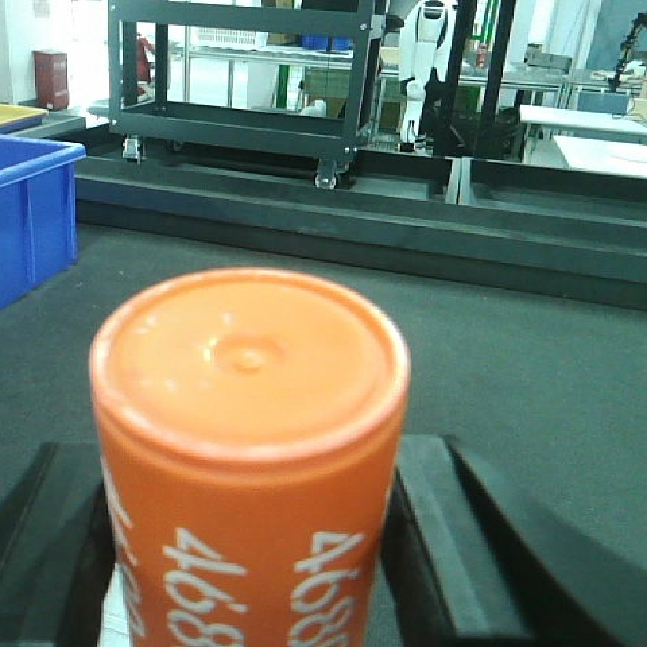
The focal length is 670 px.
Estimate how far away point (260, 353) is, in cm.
9.7
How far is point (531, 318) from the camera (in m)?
0.882
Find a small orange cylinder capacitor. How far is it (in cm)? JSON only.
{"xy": [250, 446], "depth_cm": 8.1}
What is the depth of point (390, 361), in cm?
9.5
